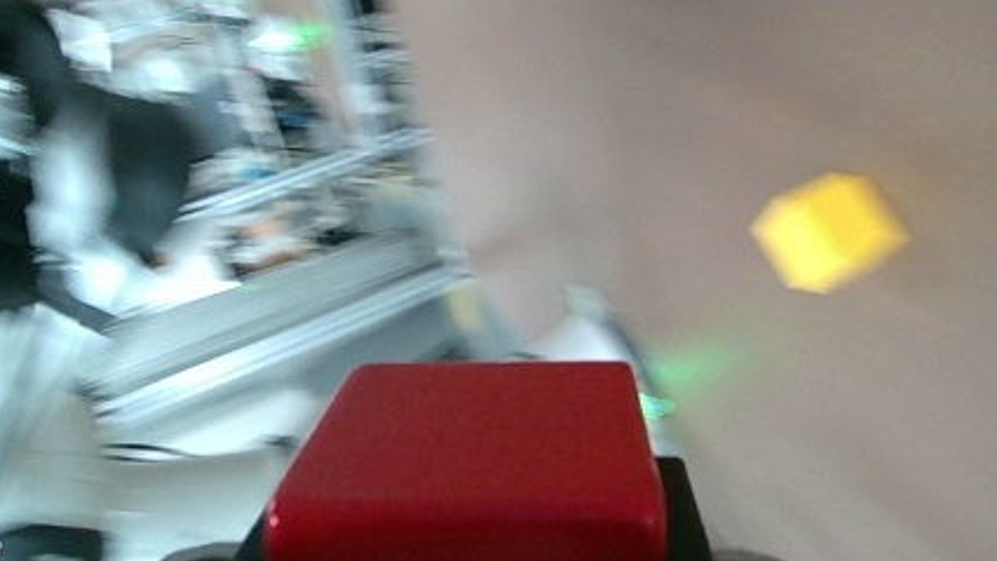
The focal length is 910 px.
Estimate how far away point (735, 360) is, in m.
0.827
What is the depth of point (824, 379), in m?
0.698
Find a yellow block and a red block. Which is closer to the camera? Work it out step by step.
Yellow block: pixel (829, 231), depth ≈ 56.1 cm
Red block: pixel (465, 529), depth ≈ 11.9 cm
Compare the depths: 11.9 < 56.1
Answer: red block
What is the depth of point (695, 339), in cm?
89.1
